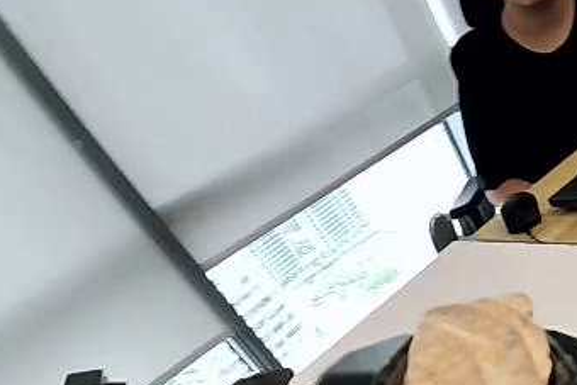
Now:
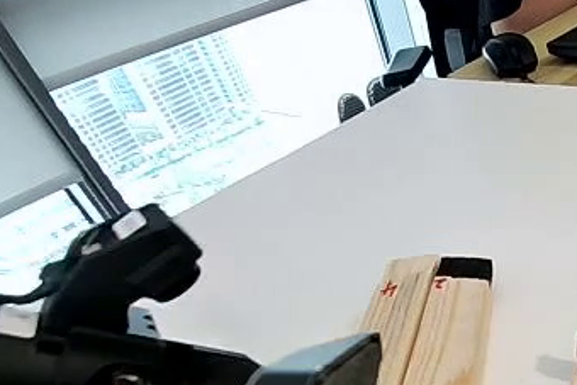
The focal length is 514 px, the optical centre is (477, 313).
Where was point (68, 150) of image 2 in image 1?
[221, 312]
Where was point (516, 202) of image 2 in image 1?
hidden
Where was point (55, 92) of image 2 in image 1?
[212, 269]
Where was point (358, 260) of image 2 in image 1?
out of view
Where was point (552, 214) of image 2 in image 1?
out of view
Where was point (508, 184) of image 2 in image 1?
hidden
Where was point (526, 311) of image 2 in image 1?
out of view
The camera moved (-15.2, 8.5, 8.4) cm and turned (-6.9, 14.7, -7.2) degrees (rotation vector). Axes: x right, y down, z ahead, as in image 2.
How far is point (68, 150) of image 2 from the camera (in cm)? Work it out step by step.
Match in image 1: (221, 312)
Lens distortion: small
With the camera's turn undone = (221, 312) rotated by (6.9, -14.7, 7.2) degrees = (30, 195)
Shift in y = 195 − 150 = 45 px
Pixels from centre = 195 − 313 = -118 px
Depth = (focal length × move down − pixels from centre × move ahead) ÷ shift = (514 × 8.5 − (-118) × 8.4) ÷ 45 = (4369 − (-991.2)) ÷ 45 = 5360.2 ÷ 45 = 119.1 cm
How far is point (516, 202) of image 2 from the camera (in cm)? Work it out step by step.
Match in image 1: hidden, so can't triangulate
Depth ≈ 40.2 cm
